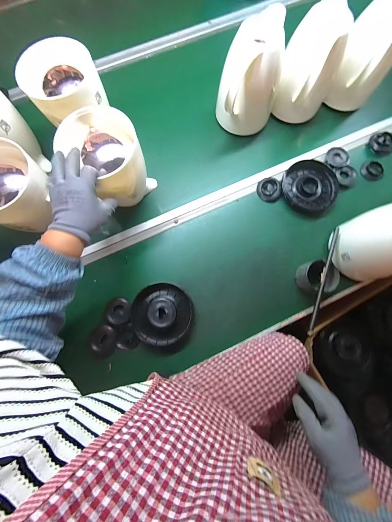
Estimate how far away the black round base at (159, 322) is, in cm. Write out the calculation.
Opposite edges: (162, 283), (162, 353)
Physical size: about 16.0 cm
Size in the image = 353 - 283 = 70 px
Focal length: about 220 px
Distance = focal length * physical size / size in the image = 220 * 16.0 / 70 = 50.3 cm
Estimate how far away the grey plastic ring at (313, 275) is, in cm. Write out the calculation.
Opposite edges: (294, 277), (340, 277)
Physical size: about 10.4 cm
Size in the image = 340 - 294 = 46 px
Distance = focal length * physical size / size in the image = 220 * 10.4 / 46 = 49.7 cm
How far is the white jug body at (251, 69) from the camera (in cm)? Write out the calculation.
Opposite edges: (268, 5), (237, 136)
Physical size: about 32.0 cm
Size in the image = sqrt((268 - 237)^2 + (136 - 5)^2) = 135 px
Distance = focal length * physical size / size in the image = 220 * 32.0 / 135 = 52.1 cm
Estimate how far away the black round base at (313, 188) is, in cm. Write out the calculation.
Opposite edges: (281, 188), (339, 188)
Physical size: about 14.8 cm
Size in the image = 339 - 281 = 58 px
Distance = focal length * physical size / size in the image = 220 * 14.8 / 58 = 56.1 cm
